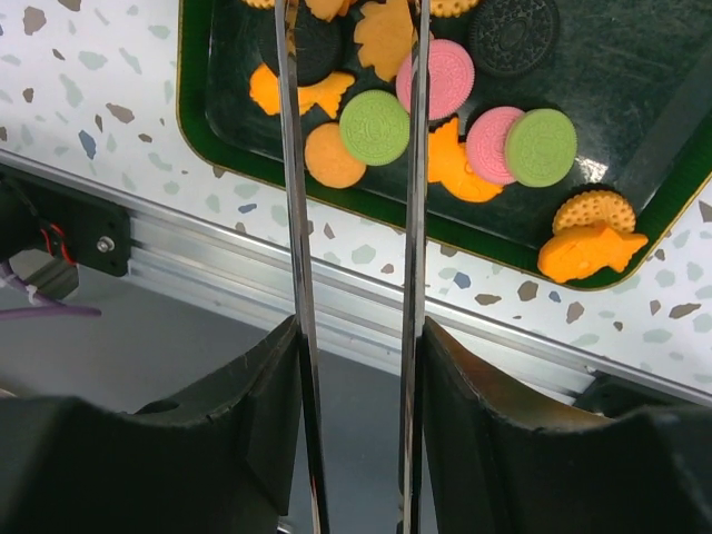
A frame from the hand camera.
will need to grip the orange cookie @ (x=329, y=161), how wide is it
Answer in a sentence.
The width across the orange cookie @ (x=329, y=161) works out to 28 mm.
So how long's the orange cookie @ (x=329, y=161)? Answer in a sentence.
Tip to tip, the orange cookie @ (x=329, y=161) measures about 42 mm.
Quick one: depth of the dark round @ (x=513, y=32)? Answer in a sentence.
As far as I can tell, the dark round @ (x=513, y=32) is 225 mm from the camera.
